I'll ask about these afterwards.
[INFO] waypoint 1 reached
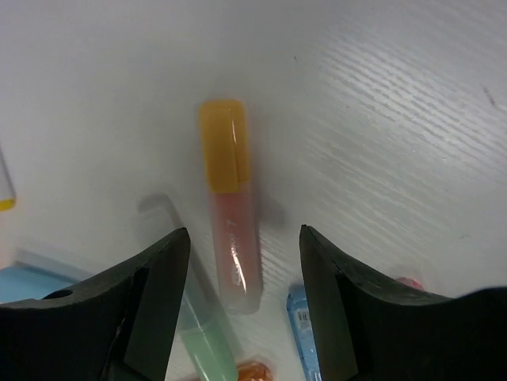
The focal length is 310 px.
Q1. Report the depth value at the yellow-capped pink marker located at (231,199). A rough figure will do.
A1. Around 158 millimetres.

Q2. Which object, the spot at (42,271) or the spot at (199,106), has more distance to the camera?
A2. The spot at (42,271).

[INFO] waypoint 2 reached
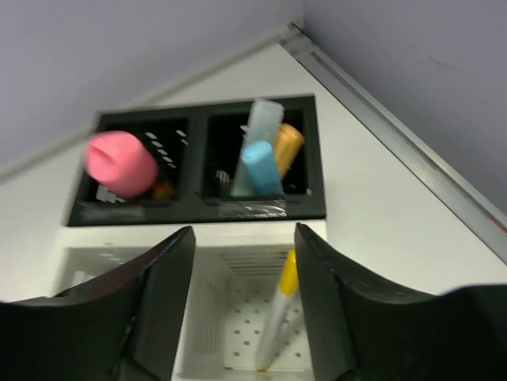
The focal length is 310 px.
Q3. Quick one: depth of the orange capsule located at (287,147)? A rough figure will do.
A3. Around 246 millimetres.

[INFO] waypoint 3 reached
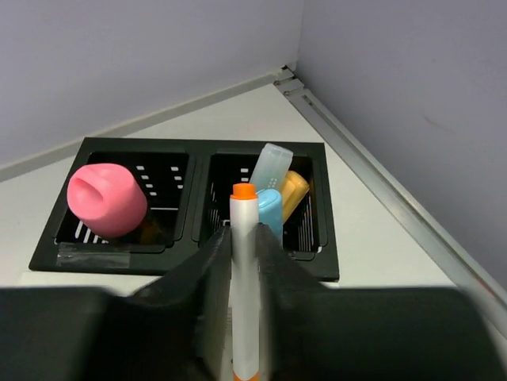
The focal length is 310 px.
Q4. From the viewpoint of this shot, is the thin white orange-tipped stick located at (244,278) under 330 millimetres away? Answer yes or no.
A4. Yes.

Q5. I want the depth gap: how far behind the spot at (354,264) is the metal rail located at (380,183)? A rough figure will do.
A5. Around 72 millimetres.

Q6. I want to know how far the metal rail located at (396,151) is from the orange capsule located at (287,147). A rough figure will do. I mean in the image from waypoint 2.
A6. Around 199 millimetres.

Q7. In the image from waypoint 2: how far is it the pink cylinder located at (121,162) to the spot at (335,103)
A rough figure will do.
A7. Around 293 millimetres.

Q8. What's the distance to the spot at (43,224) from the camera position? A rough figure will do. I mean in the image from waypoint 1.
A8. Around 199 millimetres.

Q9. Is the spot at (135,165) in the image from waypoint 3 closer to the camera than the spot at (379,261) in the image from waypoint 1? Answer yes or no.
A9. No.

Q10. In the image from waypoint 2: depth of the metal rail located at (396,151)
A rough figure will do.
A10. Around 379 millimetres.

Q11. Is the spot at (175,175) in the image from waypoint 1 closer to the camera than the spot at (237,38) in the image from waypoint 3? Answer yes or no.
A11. Yes.

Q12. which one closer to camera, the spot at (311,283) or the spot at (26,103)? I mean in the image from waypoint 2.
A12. The spot at (311,283).

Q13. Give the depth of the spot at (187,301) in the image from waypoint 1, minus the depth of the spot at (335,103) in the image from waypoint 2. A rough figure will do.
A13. -227 millimetres.

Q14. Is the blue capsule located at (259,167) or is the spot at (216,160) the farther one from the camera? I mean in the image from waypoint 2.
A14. The spot at (216,160).

